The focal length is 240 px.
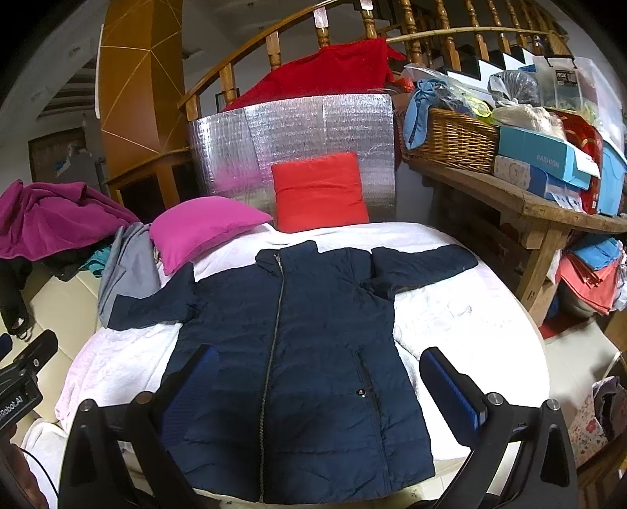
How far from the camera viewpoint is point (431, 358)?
97mm

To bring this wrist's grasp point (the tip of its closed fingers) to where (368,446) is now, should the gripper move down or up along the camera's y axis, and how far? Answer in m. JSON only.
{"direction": "down", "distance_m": 0.185}

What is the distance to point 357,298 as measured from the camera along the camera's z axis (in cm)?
50.3

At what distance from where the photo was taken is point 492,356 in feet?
1.140

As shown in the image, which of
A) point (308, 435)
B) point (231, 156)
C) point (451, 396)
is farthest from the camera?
point (231, 156)

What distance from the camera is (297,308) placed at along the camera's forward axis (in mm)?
503

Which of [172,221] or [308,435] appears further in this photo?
[172,221]

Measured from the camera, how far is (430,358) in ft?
0.319

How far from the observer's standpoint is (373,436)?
0.263 meters

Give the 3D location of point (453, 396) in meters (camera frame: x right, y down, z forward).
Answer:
(0.052, 0.046, 0.073)

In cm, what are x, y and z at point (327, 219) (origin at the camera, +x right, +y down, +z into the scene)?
(4.0, -22.4, 93.8)

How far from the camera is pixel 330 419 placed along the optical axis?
29.0 cm

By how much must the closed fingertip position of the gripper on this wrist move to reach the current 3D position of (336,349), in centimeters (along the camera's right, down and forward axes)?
(3.2, 8.9, 27.1)

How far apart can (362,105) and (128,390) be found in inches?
49.90

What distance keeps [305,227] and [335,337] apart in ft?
1.938

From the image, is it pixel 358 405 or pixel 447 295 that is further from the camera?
pixel 447 295

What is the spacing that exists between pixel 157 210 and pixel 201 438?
101.3 cm

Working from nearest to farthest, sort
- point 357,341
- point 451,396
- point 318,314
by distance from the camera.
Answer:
point 451,396 < point 357,341 < point 318,314

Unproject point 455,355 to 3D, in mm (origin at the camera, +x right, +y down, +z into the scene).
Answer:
(251, 144, 371)

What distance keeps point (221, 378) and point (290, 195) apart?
0.804m

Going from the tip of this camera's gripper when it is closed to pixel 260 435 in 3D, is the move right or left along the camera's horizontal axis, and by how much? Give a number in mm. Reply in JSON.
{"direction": "left", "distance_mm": 80}

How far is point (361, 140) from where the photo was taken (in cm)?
96.6

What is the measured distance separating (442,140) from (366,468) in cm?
86.9

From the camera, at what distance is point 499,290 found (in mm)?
503

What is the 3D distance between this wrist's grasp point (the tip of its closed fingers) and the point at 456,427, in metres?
0.084

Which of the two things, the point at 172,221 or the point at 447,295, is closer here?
the point at 447,295

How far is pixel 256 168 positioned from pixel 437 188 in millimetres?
916
